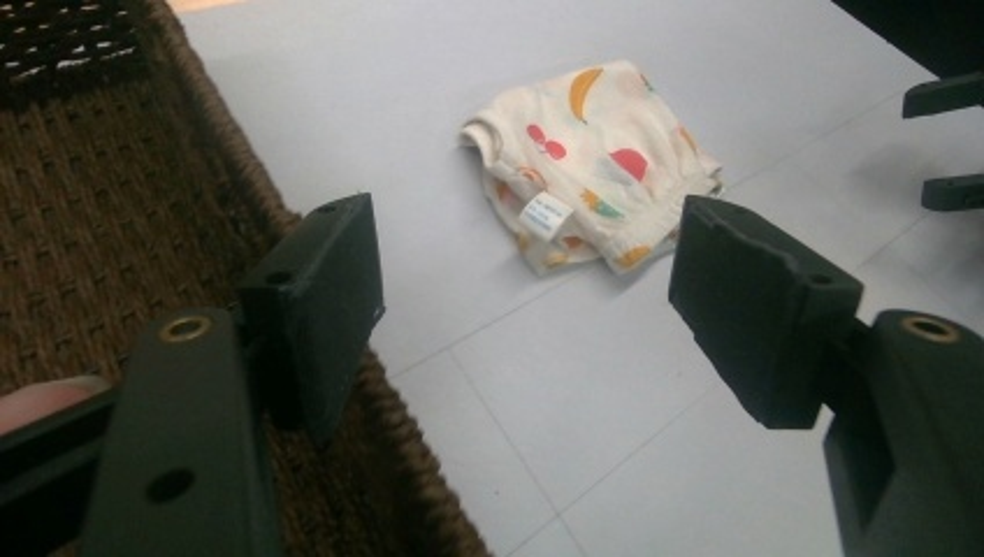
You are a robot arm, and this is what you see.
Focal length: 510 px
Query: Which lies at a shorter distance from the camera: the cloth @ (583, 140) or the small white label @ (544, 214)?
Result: the small white label
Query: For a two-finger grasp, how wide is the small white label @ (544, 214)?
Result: 1.9 centimetres
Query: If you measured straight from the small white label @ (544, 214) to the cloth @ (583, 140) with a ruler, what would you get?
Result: 10.0 centimetres
